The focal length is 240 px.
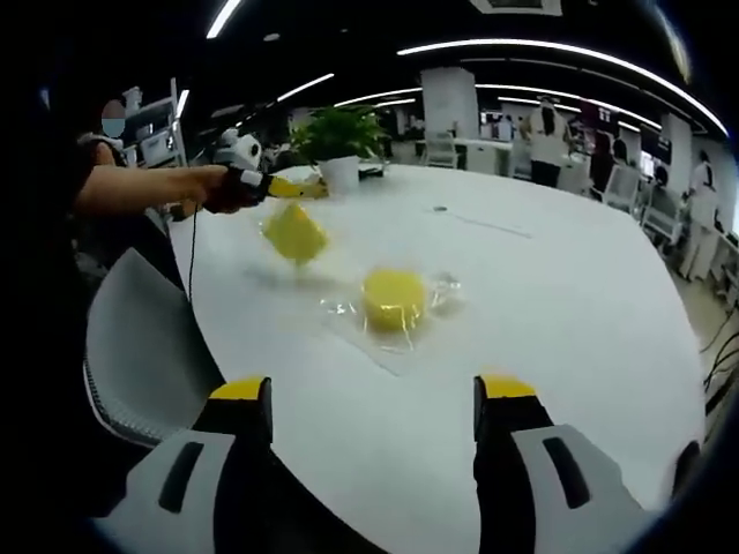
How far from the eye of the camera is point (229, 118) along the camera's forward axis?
3.988 m

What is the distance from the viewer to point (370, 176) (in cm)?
102.4

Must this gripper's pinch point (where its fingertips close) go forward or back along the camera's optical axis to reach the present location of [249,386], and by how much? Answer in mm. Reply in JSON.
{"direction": "back", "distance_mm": 37}

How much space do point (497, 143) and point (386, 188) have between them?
277.9 cm

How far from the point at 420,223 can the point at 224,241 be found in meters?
0.544

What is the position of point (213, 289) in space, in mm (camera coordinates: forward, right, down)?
(409, -312, 31)

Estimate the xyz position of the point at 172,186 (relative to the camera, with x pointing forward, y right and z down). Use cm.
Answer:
(28.8, -33.2, -14.5)

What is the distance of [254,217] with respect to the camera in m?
0.767

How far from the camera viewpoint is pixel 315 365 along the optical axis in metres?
0.253

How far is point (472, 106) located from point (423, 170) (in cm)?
462.9

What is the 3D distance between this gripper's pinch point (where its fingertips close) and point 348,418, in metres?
0.110

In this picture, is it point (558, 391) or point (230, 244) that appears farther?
point (230, 244)

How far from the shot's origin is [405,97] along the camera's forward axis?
14.415 ft

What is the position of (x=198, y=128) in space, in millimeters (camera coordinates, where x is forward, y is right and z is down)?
(3711, -3886, -3243)

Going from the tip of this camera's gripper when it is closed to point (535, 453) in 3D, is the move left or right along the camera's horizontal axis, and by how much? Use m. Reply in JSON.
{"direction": "right", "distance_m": 0.037}

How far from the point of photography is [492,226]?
497 millimetres

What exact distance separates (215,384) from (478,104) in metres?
6.229

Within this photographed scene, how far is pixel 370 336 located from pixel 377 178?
2.898ft

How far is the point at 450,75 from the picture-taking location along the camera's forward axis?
373.6 centimetres

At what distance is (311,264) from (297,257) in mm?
79

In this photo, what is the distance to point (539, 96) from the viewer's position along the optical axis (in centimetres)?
349.0

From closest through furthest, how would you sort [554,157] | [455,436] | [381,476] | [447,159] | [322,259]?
[381,476] < [455,436] < [322,259] < [554,157] < [447,159]

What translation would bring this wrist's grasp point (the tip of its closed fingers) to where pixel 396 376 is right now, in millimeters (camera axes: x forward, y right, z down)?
(104, 14, 50)

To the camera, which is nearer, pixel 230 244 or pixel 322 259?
pixel 322 259

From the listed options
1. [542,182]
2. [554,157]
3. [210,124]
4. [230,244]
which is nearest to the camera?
[230,244]

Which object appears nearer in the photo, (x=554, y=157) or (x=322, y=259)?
(x=322, y=259)

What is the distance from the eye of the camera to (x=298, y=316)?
0.325 meters
